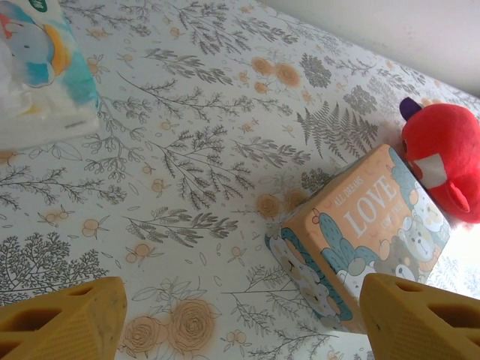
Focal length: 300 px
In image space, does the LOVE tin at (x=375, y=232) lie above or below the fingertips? above
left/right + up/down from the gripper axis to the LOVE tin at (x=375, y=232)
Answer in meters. right 0.129 m and down 0.094 m
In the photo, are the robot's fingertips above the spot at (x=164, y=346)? yes
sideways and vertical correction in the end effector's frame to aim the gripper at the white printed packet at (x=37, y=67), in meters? left 0.154 m and up 0.054 m
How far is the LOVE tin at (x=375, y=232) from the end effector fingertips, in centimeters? 23.0 cm
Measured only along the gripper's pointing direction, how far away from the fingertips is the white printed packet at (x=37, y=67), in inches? 6.5 in
